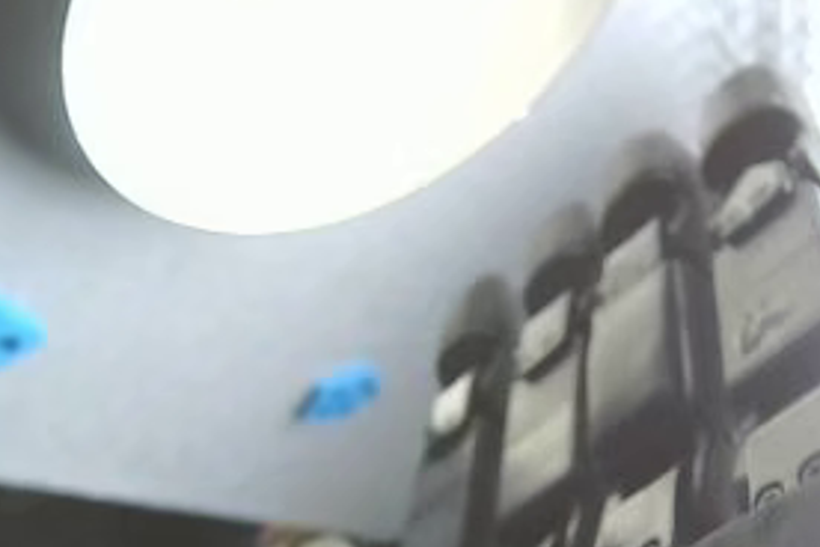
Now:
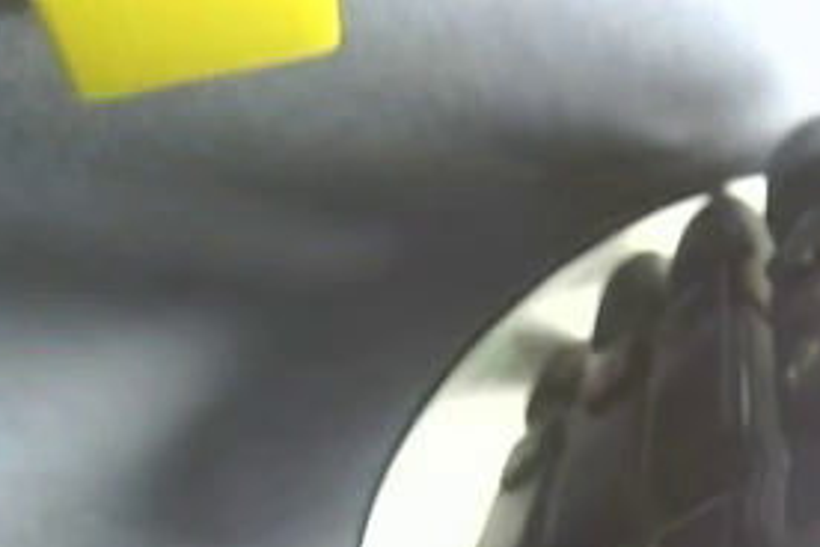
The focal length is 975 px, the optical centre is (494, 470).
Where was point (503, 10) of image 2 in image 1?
out of view
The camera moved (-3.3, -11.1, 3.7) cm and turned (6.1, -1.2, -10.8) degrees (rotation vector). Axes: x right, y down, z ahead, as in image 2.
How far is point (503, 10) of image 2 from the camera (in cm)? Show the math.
In image 1: out of view, so can't triangulate
Depth ≈ 13.5 cm
